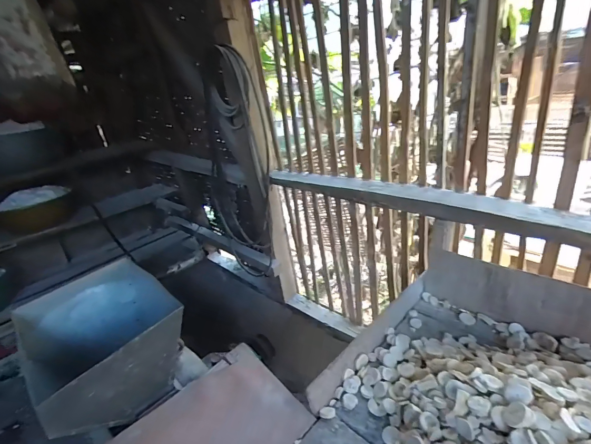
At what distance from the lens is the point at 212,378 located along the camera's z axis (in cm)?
65.9

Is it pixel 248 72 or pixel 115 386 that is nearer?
pixel 115 386

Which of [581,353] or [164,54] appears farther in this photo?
[164,54]

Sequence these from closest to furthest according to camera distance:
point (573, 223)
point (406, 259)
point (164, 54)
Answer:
point (573, 223), point (406, 259), point (164, 54)

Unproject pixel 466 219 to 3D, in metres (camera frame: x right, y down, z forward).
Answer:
(0.425, -0.006, 0.800)

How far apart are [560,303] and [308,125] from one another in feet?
2.721

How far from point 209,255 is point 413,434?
1514 mm

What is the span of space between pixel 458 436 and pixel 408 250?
0.582m

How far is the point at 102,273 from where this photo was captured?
68.0cm

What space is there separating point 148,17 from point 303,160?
2.804 ft

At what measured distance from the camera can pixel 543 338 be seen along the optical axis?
70.5cm

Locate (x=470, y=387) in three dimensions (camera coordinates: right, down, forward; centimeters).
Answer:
(30.2, 28.5, 55.7)

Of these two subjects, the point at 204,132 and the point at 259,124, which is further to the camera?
the point at 204,132

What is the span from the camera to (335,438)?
583mm

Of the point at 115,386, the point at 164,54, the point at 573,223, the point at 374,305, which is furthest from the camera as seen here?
the point at 164,54

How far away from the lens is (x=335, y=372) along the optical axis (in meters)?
0.678

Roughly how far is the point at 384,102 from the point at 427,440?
772 millimetres

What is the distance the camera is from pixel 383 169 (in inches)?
37.91

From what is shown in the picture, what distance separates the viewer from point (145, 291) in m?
0.718

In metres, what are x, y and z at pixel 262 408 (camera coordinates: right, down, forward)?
(-0.066, 0.367, 0.634)

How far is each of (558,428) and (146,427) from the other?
641mm

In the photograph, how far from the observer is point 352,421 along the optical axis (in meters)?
0.608

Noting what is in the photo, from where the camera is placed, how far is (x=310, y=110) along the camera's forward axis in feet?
3.510
